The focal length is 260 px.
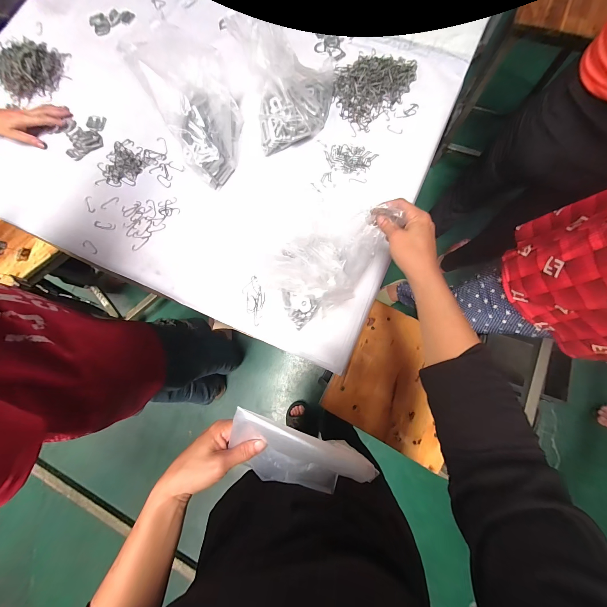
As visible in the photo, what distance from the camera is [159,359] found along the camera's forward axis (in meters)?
0.524

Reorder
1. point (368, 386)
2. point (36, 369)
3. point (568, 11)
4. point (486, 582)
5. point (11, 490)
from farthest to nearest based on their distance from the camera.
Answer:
point (568, 11), point (368, 386), point (36, 369), point (11, 490), point (486, 582)

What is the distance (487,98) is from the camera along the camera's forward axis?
105.7 centimetres

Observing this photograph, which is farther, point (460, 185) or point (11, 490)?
point (460, 185)

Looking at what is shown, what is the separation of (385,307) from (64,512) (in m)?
1.877

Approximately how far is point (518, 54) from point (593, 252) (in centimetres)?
102.7

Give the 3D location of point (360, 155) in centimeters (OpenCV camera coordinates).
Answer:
(12.2, -31.7, 55.9)

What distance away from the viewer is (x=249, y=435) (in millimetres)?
319

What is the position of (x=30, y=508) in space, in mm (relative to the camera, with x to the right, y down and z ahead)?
(-1305, 980, 1246)

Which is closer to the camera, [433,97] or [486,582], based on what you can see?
[486,582]

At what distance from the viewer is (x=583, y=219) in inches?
16.73

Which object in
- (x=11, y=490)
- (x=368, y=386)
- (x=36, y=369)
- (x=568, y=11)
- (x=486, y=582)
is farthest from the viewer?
(x=568, y=11)

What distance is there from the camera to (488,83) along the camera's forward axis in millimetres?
999

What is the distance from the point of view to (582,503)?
1.052 m

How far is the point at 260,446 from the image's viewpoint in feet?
1.042

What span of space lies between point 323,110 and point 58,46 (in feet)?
2.389

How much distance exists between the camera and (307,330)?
503 millimetres

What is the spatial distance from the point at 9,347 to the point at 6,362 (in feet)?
0.065

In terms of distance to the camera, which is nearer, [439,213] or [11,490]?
[11,490]

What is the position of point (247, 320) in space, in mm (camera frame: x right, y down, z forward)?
(-110, 34, 512)

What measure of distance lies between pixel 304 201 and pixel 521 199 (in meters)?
0.755

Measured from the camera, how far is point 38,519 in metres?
1.254

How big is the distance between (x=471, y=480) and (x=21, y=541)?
1976 millimetres
